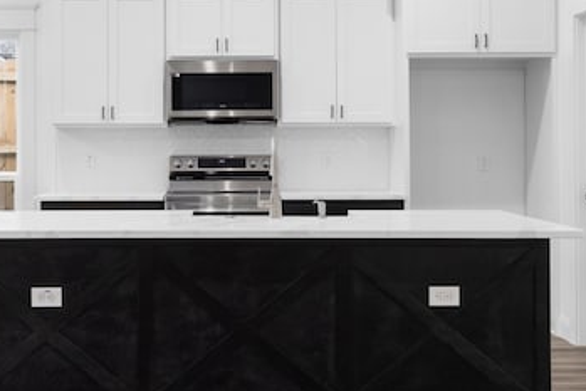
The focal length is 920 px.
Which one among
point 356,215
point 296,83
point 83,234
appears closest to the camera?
point 83,234

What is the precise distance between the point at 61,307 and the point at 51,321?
66 millimetres

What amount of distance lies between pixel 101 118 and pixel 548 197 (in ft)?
9.65

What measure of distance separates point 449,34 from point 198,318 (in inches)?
119

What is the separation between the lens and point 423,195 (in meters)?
6.43

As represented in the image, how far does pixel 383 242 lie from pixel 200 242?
706mm

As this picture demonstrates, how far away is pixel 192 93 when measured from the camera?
5956mm

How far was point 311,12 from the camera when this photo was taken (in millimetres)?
6028

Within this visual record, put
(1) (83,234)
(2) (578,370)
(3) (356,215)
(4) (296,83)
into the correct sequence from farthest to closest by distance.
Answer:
(4) (296,83) > (2) (578,370) > (3) (356,215) > (1) (83,234)

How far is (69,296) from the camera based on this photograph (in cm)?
353

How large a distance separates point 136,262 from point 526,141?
3.67m

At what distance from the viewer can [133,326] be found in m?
3.55

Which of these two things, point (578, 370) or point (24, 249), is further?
point (578, 370)

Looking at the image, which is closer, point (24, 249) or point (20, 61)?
point (24, 249)

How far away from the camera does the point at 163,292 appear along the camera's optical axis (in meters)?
3.56

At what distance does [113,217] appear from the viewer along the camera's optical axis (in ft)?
12.9

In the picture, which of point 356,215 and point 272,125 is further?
point 272,125

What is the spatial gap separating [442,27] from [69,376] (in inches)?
134

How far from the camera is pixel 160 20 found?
596cm

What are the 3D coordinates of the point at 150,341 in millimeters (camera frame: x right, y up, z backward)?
(-553, -564, -3560)

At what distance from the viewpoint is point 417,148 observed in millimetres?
6395

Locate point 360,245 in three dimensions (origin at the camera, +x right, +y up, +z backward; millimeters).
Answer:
(257, -192, -3554)

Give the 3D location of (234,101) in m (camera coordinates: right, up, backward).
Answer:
(-0.39, 0.62, -5.96)
